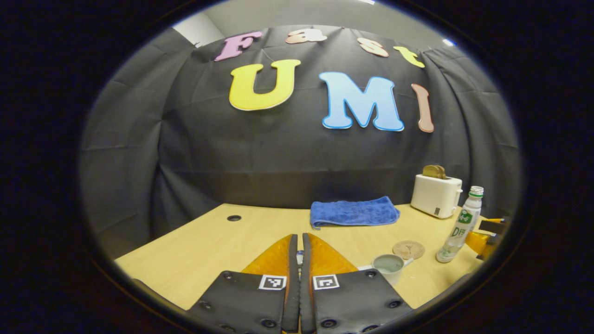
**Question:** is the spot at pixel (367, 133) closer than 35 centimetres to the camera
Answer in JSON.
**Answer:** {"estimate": false}

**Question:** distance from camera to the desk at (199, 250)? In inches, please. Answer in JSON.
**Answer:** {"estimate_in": 10.9}

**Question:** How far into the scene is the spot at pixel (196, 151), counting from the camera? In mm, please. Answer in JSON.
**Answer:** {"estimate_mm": 584}

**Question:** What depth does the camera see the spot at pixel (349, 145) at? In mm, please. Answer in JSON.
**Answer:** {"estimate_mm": 572}

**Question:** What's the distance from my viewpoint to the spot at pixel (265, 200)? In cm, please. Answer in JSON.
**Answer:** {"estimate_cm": 64.5}

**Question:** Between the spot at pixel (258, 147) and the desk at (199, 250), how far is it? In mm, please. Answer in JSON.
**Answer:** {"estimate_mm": 489}

